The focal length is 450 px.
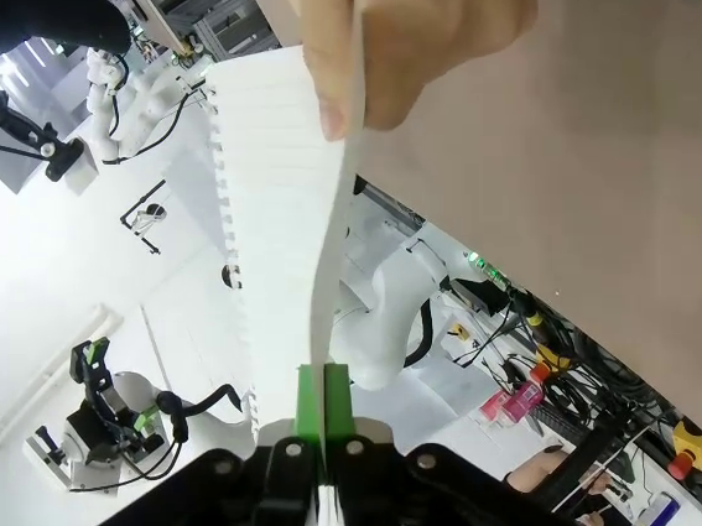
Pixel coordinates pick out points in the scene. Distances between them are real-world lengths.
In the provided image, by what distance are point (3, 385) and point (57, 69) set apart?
9.700 feet

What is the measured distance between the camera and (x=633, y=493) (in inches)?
33.93

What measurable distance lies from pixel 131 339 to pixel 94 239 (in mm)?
872

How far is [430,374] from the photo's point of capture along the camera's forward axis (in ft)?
3.74

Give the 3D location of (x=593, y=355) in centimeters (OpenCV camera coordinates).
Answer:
(47.4, 17.8, 77.6)

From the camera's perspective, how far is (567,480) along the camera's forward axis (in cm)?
76.3

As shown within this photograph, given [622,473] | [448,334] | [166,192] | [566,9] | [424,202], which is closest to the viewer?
[566,9]

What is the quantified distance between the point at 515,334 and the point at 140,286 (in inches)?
121.95

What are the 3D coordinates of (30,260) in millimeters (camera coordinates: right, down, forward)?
(-2625, -54, 3020)

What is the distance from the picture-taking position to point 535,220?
41.5 cm

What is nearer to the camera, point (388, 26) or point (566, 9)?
point (388, 26)

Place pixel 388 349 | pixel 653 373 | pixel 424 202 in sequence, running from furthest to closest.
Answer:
pixel 388 349, pixel 424 202, pixel 653 373

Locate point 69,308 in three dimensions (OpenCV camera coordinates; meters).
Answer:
(-2.365, 0.355, 3.251)

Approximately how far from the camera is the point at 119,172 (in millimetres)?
2918

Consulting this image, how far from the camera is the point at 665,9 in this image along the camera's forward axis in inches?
6.03

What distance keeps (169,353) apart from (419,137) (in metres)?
3.06

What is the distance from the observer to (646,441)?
2.414 feet

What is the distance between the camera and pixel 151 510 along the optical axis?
78 mm

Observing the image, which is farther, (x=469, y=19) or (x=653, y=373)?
(x=653, y=373)

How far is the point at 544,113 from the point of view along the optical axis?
0.30 metres

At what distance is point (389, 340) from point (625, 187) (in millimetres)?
547

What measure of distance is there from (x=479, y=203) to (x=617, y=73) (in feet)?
0.93
